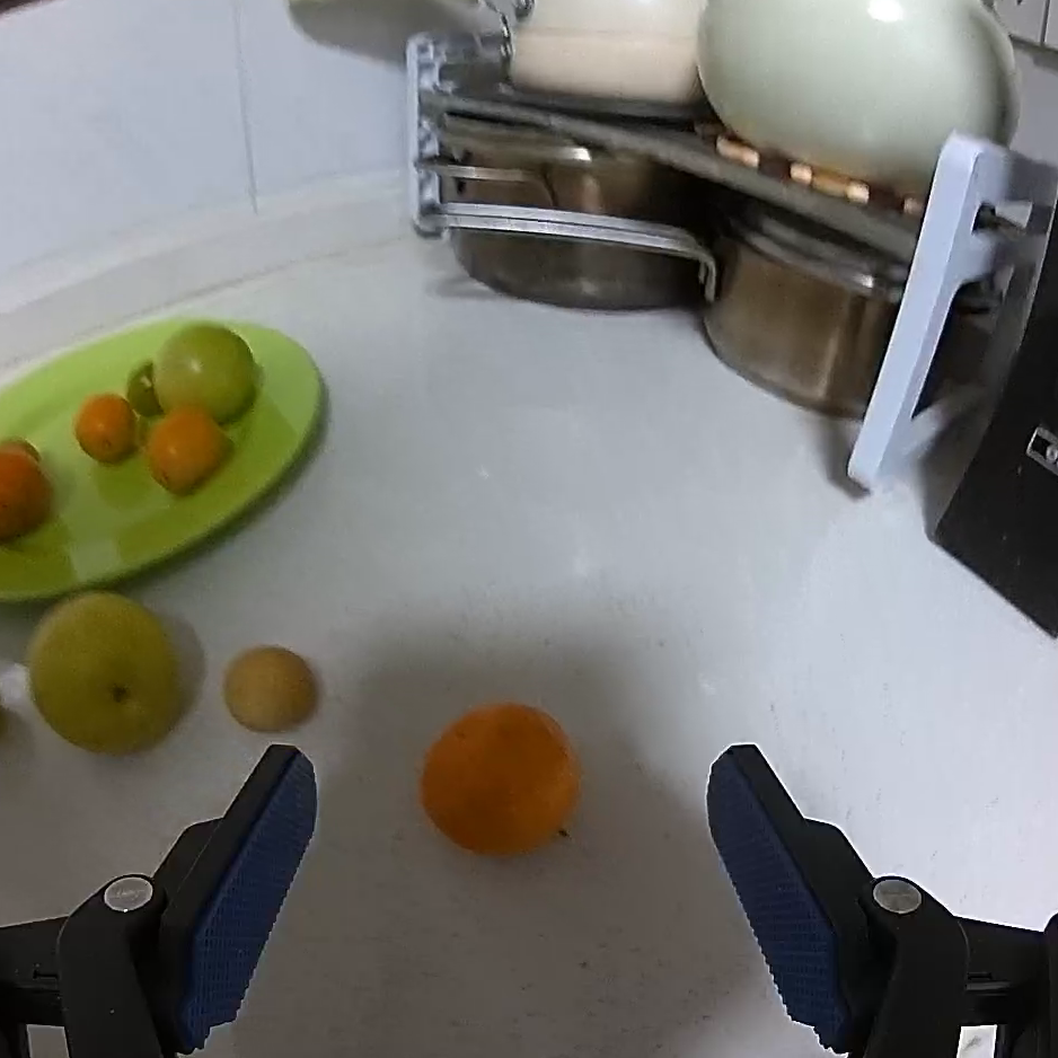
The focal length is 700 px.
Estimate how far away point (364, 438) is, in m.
0.317
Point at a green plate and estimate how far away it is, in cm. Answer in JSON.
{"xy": [266, 477], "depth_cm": 26.5}
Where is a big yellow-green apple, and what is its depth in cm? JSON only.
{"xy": [105, 672], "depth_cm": 17.2}
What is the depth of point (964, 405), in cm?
32.8
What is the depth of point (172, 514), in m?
0.260
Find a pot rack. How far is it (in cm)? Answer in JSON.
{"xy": [766, 177], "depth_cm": 24.9}
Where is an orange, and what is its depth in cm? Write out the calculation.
Position in the image: (500, 779)
Endpoints: (420, 779), (581, 779)
Size in the image = 581 - 420 = 161 px
Physical size ≈ 4.1 cm
Depth = focal length · physical size / size in the image = 700 · 4.1 / 161 = 17.8 cm
